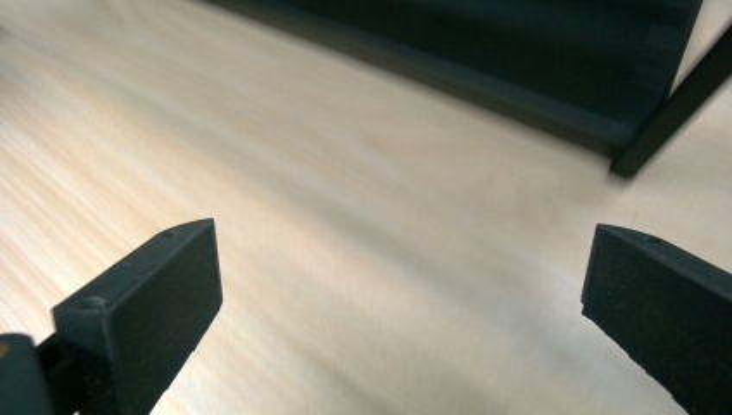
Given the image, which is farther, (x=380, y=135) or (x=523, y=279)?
(x=380, y=135)

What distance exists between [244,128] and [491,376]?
0.193 metres

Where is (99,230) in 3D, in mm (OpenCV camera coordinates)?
(-127, 11, 178)

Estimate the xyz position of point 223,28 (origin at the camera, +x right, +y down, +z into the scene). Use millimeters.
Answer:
(-110, -140, 290)

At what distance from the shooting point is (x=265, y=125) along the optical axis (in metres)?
0.237

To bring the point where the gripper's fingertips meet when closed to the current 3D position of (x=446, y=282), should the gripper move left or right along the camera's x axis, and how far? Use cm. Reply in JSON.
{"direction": "right", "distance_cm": 2.8}

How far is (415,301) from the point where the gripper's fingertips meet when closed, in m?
0.067

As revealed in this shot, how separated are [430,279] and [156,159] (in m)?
0.173

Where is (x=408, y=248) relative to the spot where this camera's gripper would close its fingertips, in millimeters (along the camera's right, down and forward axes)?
(12, 11, 69)

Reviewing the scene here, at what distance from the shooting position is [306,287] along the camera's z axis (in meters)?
0.181

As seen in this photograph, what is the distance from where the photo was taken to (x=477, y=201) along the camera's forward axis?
0.643 feet

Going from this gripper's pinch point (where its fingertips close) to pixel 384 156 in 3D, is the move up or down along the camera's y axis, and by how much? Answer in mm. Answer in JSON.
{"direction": "up", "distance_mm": 38}

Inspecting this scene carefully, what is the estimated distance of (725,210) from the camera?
199mm

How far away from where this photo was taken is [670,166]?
0.215 metres

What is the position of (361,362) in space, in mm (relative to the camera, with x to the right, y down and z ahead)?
(-1, 68, 165)

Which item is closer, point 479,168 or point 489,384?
point 489,384

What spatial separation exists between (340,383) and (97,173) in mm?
164

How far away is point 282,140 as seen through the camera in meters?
0.230

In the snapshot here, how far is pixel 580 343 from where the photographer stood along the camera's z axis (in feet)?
0.533

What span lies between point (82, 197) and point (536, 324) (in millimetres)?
224

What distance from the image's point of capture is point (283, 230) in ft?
0.647

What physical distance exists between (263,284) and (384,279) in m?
0.059

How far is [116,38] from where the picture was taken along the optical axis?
260 millimetres

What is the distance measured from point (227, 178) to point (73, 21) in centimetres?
18.5
